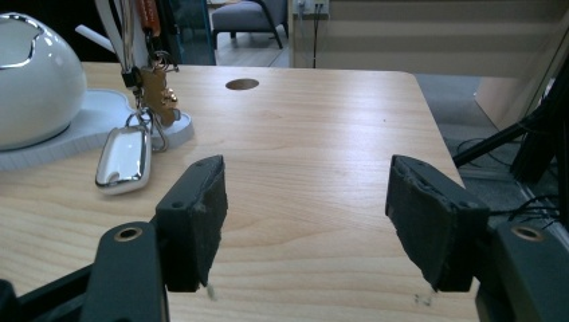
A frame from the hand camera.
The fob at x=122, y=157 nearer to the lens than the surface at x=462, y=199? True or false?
false
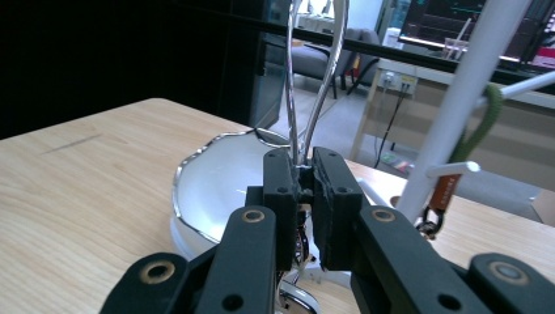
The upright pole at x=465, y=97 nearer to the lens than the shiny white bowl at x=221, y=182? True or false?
true
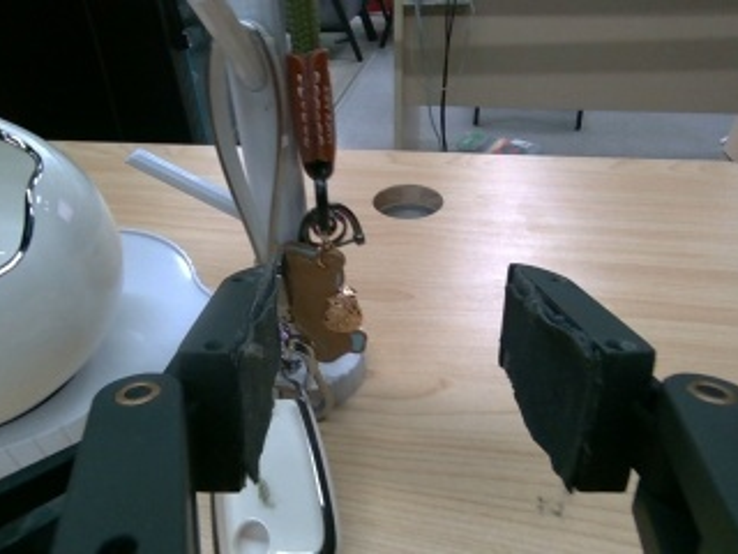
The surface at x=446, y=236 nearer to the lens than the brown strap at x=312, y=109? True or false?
false
